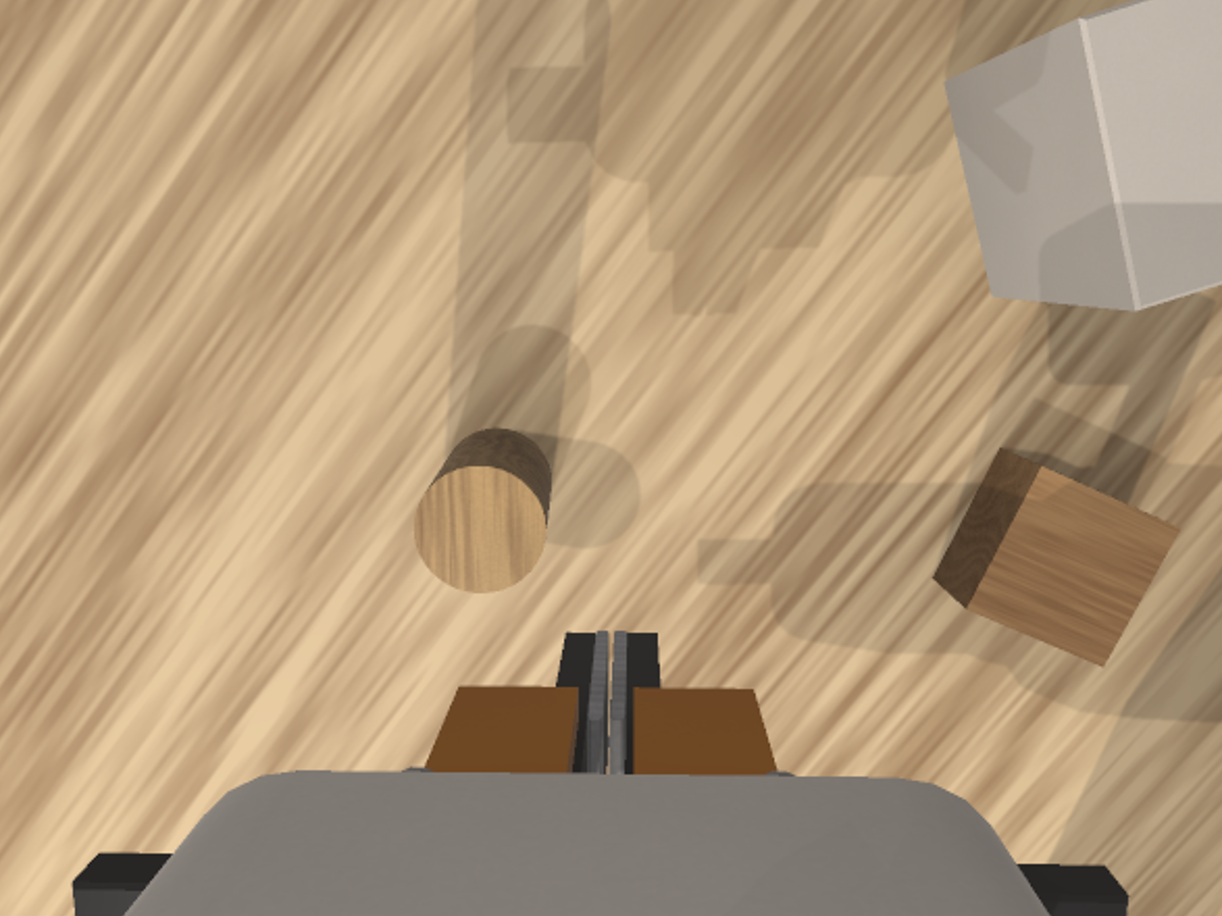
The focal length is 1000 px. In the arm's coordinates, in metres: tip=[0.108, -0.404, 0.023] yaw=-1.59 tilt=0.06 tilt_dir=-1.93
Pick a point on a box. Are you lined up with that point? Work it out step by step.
Box: pixel (1135, 146)
Spot straight below the gripper: (598, 513)
Gap right in the picture ~ 0.096 m
Gap up in the picture ~ 0.086 m
Picture right, in the arm's axes = (cos(yaw), sin(yaw)) = (cos(-1.59), sin(-1.59)) = (-0.019, -1.000)
Picture up, in the arm's axes = (-sin(yaw), cos(yaw)) = (1.000, -0.019)
Move = gap right * picture right + gap up * picture up = 0.096 * (-0.019, -1.000) + 0.086 * (1.000, -0.019) = (0.084, -0.098) m
Goal = tip + move = (0.108, -0.404) + (0.084, -0.098) = (0.192, -0.502) m
Length of the move = sqrt(0.084**2 + (-0.098)**2) = 0.129 m
Lined up (within 0.02 m)? 0.129 >= 0.02, so no
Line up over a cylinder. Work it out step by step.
Cylinder: pixel (486, 513)
Spot straight below the gripper: (598, 513)
Gap right in the picture ~ -0.024 m
Gap up in the picture ~ 0.013 m
Picture right, in the arm's axes = (cos(yaw), sin(yaw)) = (cos(-1.59), sin(-1.59)) = (-0.019, -1.000)
Picture up, in the arm's axes = (-sin(yaw), cos(yaw)) = (1.000, -0.019)
Move = gap right * picture right + gap up * picture up = -0.024 * (-0.019, -1.000) + 0.013 * (1.000, -0.019) = (0.013, 0.024) m
Goal = tip + move = (0.108, -0.404) + (0.013, 0.024) = (0.121, -0.380) m
Length of the move = sqrt(0.013**2 + 0.024**2) = 0.027 m
Already lined up (within 0.02 m)? 0.027 >= 0.02, so no
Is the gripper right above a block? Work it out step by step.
Block: pixel (1054, 556)
Spot straight below the gripper: (598, 513)
Gap right in the picture ~ 0.111 m
Gap up in the picture ~ -0.005 m
Picture right, in the arm's axes = (cos(yaw), sin(yaw)) = (cos(-1.59), sin(-1.59)) = (-0.019, -1.000)
Picture up, in the arm's axes = (-sin(yaw), cos(yaw)) = (1.000, -0.019)
Move = gap right * picture right + gap up * picture up = 0.111 * (-0.019, -1.000) + (-0.005) * (1.000, -0.019) = (-0.007, -0.111) m
Goal = tip + move = (0.108, -0.404) + (-0.007, -0.111) = (0.101, -0.515) m
Length of the move = sqrt((-0.007)**2 + (-0.111)**2) = 0.111 m
Lined up (within 0.02 m)? 0.111 >= 0.02, so no
